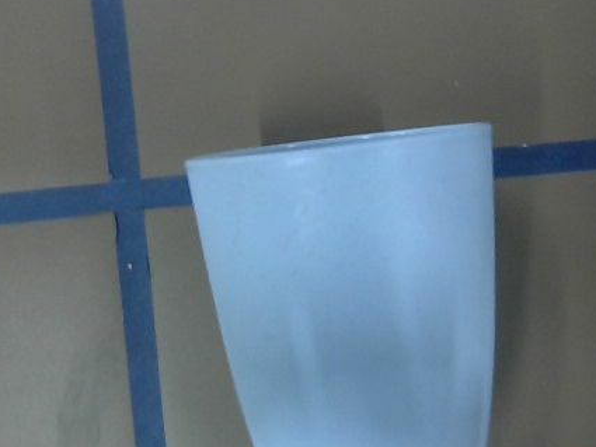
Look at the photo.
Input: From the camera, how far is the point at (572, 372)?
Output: Approximately 8.3 inches
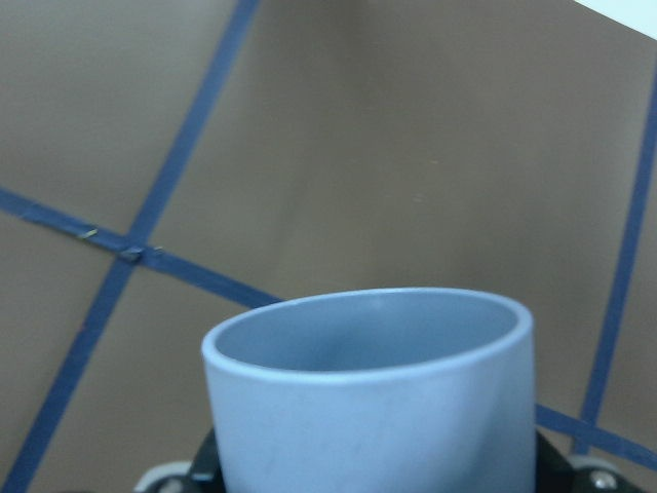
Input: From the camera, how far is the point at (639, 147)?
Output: Approximately 11.1 inches
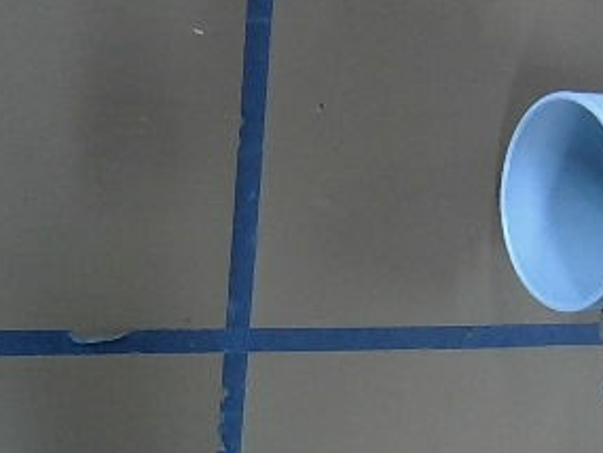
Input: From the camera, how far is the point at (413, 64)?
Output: Approximately 14.7 inches
